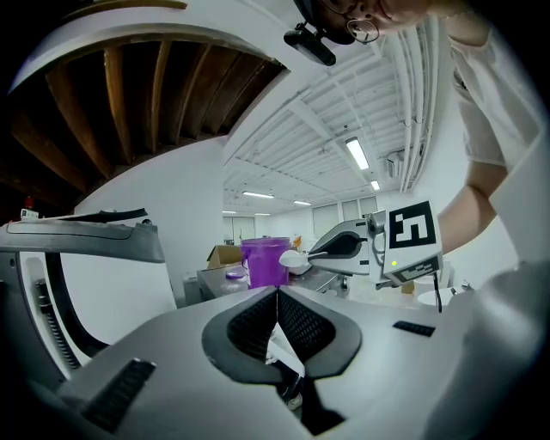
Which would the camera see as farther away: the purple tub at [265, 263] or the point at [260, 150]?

the point at [260, 150]

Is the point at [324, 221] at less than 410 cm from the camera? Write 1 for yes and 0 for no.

0

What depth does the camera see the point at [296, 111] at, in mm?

1285 mm

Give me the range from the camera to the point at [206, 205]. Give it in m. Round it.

1.61 m

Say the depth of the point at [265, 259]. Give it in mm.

350 mm

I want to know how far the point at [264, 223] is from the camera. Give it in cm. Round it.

606 cm

